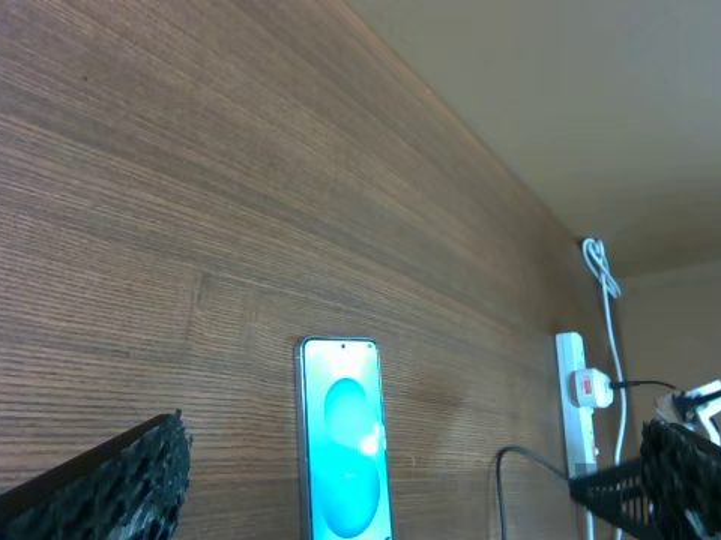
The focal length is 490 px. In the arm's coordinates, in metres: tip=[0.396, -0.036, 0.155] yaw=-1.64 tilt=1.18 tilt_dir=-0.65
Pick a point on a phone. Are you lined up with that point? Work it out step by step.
Phone: at (341, 434)
Where the gripper would land if lowered vertically: (67, 463)
Error right in the picture ~ 0.143 m
Error up in the picture ~ 0.024 m
Picture right, in the arm's axes = (cos(yaw), sin(yaw)) = (cos(-1.64), sin(-1.64)) = (-0.069, -0.998)
Picture up, in the arm's axes = (-sin(yaw), cos(yaw)) = (0.998, -0.069)
Move = error right * picture right + error up * picture up = 0.143 * (-0.069, -0.998) + 0.024 * (0.998, -0.069) = (0.014, -0.144) m
Target = tip + move = (0.396, -0.036) + (0.014, -0.144) = (0.410, -0.180) m
Distance to move = sqrt(0.014**2 + (-0.144)**2) = 0.145 m
Lined up (within 0.02 m)? 0.145 >= 0.02, so no
